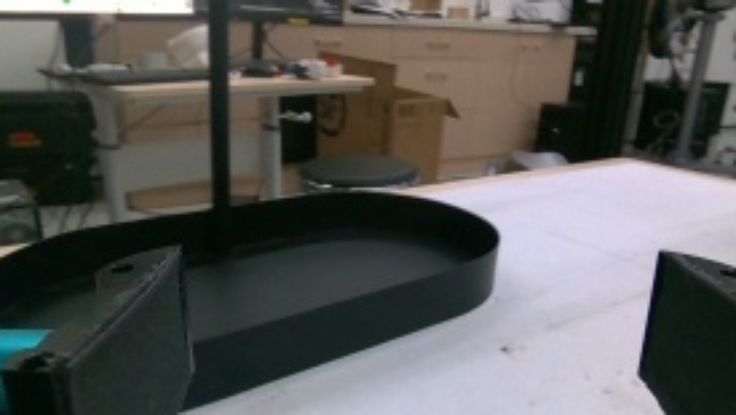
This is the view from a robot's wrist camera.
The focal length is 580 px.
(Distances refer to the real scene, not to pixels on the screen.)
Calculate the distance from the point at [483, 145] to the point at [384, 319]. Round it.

~317 centimeters.

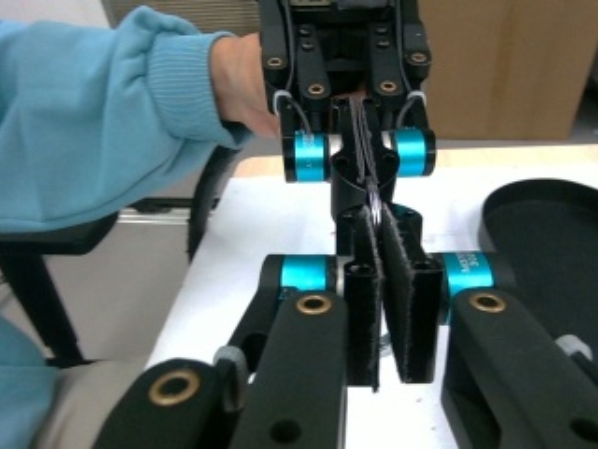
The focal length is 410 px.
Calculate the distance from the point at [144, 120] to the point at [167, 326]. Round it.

~18 centimeters.

